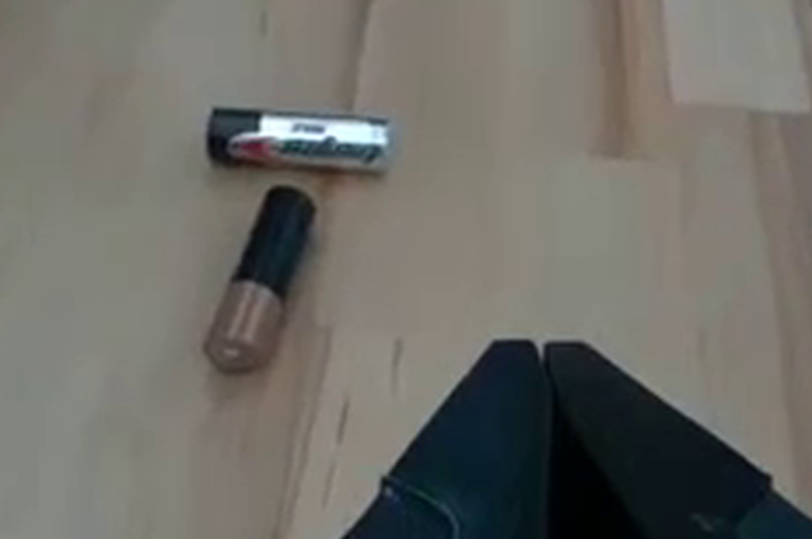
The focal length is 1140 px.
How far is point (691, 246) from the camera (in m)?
0.295
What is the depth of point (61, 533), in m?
0.234
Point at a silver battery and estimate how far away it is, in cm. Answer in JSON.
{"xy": [299, 138], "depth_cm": 29.9}
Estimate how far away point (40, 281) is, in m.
0.278
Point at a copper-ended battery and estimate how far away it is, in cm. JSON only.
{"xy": [260, 278], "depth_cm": 26.8}
